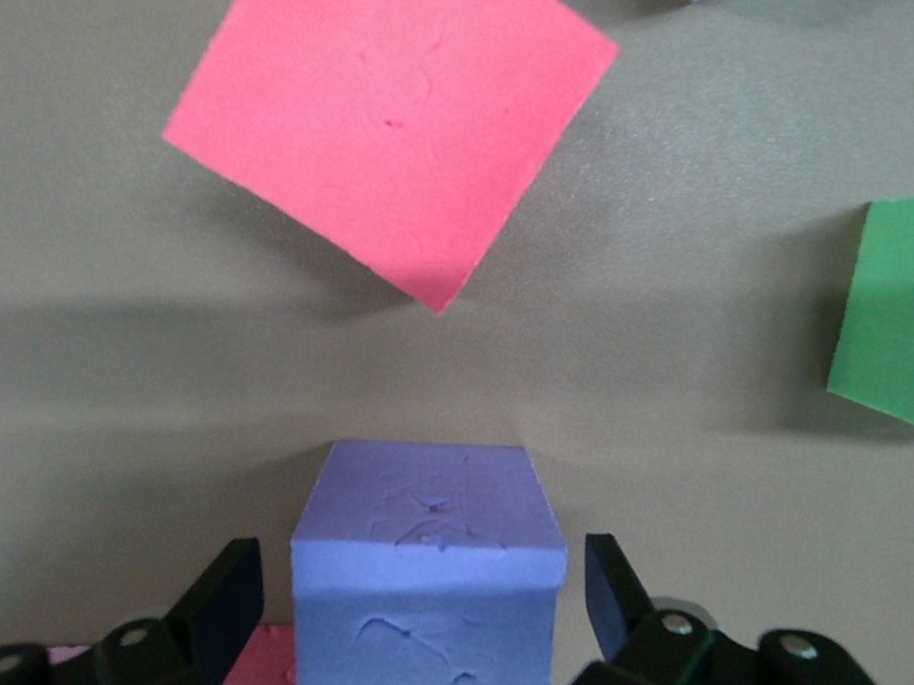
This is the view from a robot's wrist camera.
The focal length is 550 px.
Query: What is the distance between the camera and the purple block at <423, 570>, in millimetres?
Result: 118 mm
